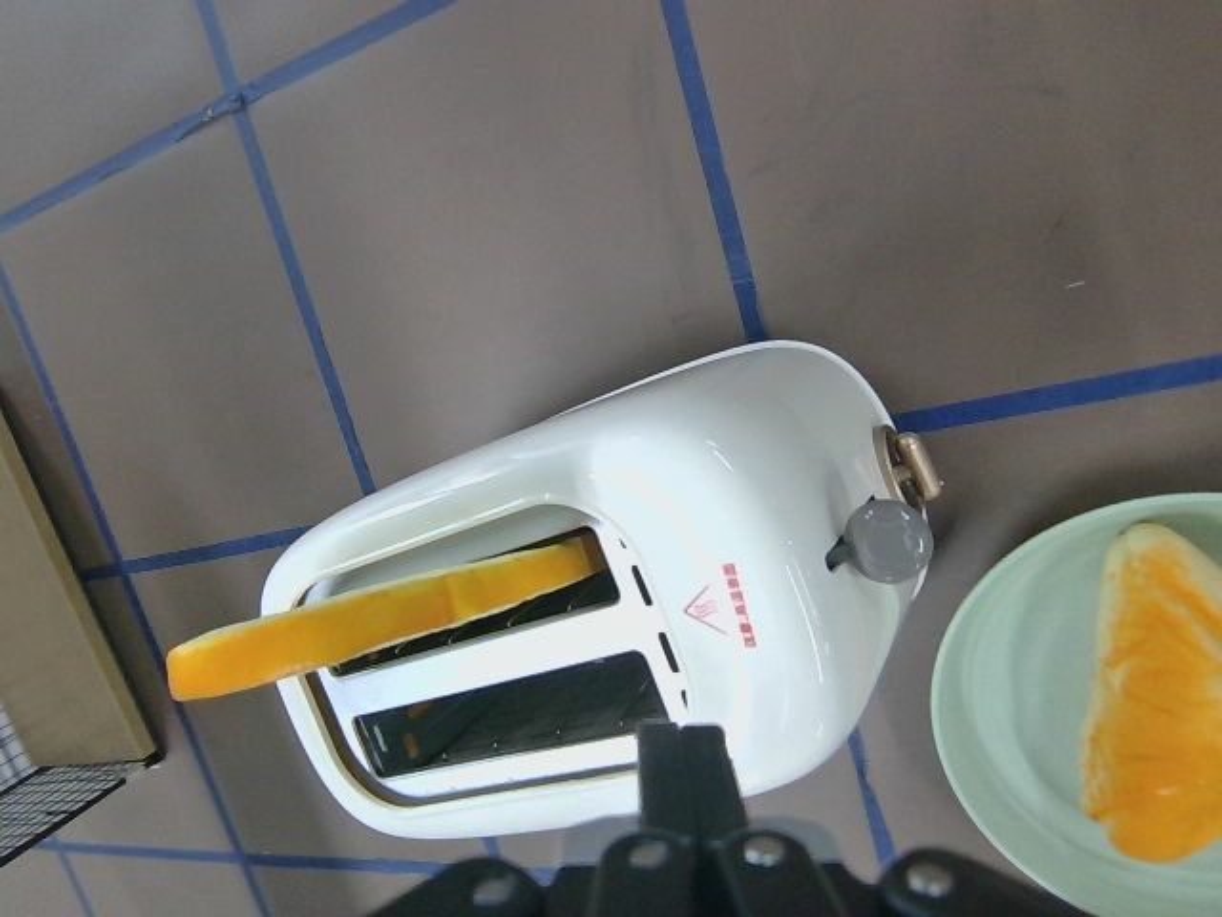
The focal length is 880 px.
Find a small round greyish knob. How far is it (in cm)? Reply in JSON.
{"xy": [884, 543], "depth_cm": 25.0}
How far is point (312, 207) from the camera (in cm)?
47.0
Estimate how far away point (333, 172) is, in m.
0.459
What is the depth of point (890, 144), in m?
0.353
